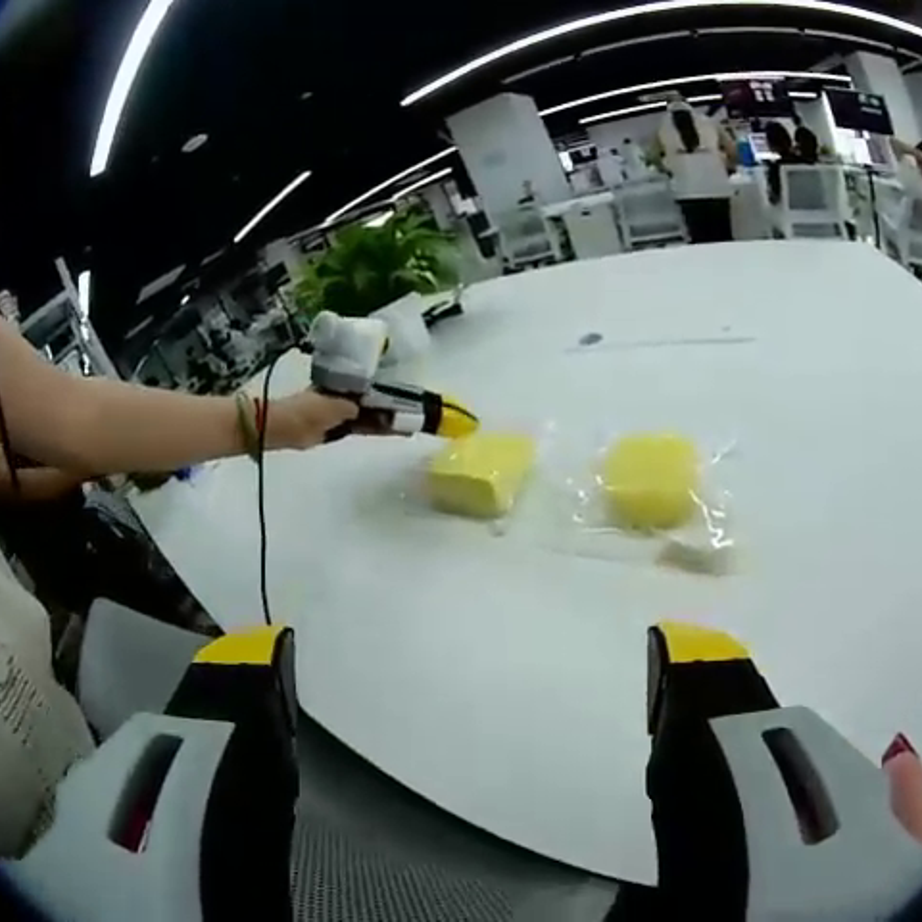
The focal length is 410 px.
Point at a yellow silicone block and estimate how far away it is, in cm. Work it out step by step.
Position in the image: (477, 475)
Opposite edges: (429, 470), (523, 478)
Size in the image = √((523 - 429)² + (478 - 470)²) = 94 px
Real size ≈ 9.1 cm
Distance = focal length × real size / size in the image = 410 × 9.1 / 94 = 39.7 cm
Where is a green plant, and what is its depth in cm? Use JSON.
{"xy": [371, 267], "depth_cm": 73.1}
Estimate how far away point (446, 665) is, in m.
0.263
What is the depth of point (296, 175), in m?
3.877
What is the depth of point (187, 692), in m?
0.064
